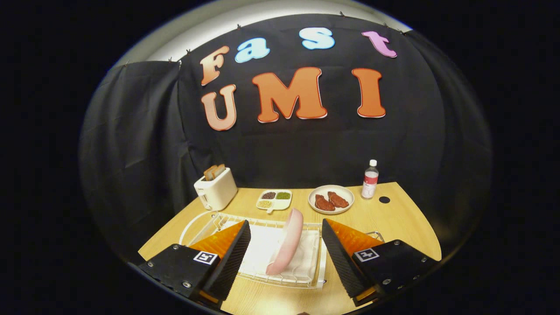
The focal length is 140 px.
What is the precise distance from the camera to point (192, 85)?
68.0 cm

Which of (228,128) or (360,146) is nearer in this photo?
(360,146)

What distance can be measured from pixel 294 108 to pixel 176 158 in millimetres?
863

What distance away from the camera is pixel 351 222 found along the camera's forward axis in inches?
16.34

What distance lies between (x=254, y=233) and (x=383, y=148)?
704mm

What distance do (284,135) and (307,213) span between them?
423mm

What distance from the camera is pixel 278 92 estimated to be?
1.976 feet

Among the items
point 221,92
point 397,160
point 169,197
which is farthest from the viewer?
point 169,197

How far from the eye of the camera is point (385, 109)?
1.655ft

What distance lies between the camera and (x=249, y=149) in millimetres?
766

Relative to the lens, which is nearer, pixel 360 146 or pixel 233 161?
pixel 360 146

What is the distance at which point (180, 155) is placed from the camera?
817mm

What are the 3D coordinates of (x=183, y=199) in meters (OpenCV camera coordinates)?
(-0.731, 0.301, 0.825)

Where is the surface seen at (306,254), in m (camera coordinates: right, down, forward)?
(0.060, 0.290, 0.316)

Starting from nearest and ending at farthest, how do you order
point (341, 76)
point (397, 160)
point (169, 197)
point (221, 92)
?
point (341, 76), point (397, 160), point (221, 92), point (169, 197)

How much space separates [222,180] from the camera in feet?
1.917

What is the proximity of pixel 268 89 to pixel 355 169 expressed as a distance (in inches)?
24.45

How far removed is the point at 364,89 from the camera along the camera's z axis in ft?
1.624

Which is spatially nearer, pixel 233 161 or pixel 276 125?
pixel 276 125

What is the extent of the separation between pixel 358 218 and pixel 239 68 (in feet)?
3.193

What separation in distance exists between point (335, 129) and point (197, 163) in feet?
3.024

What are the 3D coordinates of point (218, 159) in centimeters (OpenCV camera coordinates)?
(-42.6, -2.8, 86.0)

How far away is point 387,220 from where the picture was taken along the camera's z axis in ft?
1.202
